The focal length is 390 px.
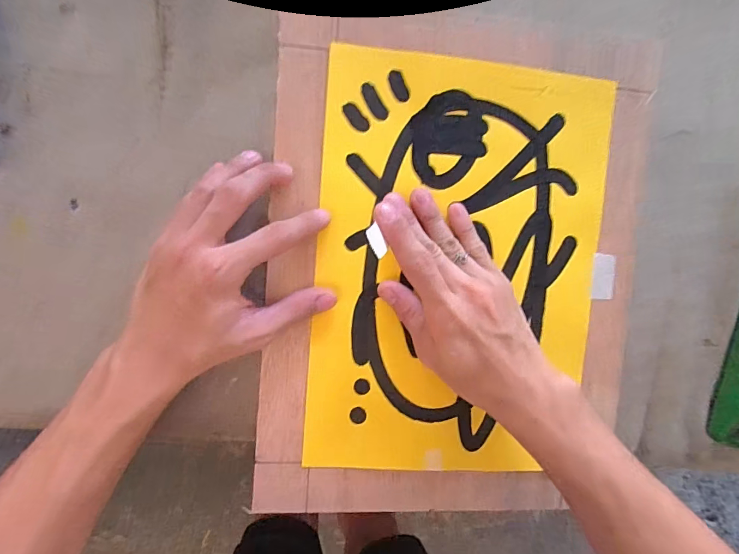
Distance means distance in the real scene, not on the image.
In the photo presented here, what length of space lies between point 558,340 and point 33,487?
1.108 ft

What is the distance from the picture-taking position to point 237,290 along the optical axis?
23.5cm

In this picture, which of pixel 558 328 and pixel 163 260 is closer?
pixel 163 260

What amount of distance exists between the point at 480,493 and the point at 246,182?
0.936 ft

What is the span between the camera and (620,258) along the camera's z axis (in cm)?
30.1

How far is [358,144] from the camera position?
0.894 ft

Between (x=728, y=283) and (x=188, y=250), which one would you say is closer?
(x=188, y=250)

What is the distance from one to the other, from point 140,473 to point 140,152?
107.9 cm

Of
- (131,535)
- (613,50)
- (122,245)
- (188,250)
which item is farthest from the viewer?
(131,535)

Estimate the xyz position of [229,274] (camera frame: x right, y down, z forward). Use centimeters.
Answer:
(-8.0, -0.2, 22.4)

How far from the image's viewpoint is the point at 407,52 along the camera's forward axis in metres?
0.269

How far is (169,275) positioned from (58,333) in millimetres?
102

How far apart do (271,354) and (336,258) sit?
82 millimetres

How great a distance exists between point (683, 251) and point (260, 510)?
0.378 m

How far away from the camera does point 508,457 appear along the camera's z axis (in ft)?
0.990

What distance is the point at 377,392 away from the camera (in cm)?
28.7

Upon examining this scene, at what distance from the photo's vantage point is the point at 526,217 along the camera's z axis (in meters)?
0.290

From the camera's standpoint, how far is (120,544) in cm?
101.1

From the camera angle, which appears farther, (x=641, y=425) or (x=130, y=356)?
(x=641, y=425)

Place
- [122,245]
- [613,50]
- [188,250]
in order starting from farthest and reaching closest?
[613,50], [122,245], [188,250]

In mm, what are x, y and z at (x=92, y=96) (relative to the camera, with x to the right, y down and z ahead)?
(-181, -118, 255)

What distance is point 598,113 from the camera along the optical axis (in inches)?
11.45

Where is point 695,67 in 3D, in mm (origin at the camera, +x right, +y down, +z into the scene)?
(252, -162, 302)
